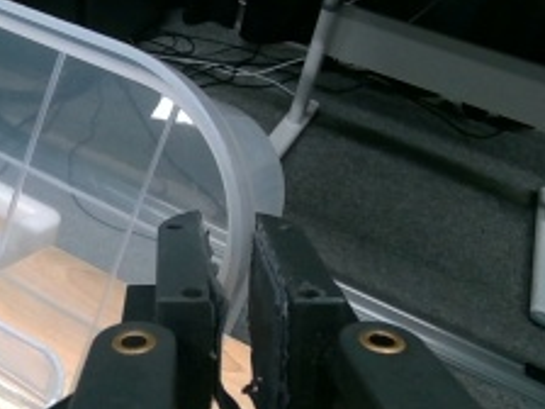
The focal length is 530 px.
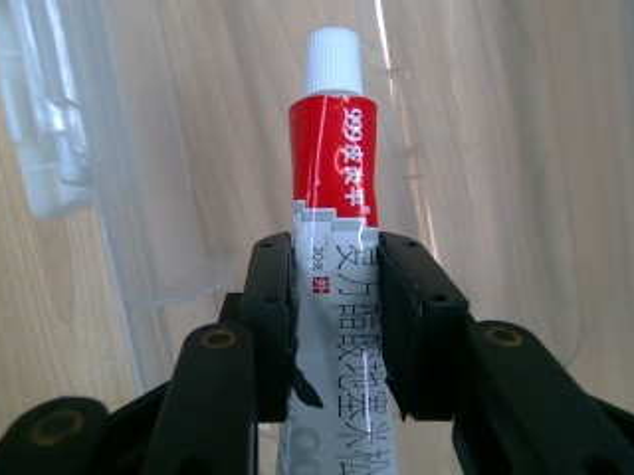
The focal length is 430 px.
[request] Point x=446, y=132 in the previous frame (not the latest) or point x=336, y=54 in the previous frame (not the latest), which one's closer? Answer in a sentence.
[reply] Point x=336, y=54 in the previous frame (not the latest) is the nearer one.
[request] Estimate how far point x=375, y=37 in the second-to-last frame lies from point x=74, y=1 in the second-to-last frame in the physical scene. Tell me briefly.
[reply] 0.79 m
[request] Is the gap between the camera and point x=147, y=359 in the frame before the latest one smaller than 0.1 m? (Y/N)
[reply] Y
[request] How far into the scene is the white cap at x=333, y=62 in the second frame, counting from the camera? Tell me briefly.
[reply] 0.11 m from the camera.
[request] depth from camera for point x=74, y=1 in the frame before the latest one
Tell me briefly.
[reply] Estimated at 1.33 m.
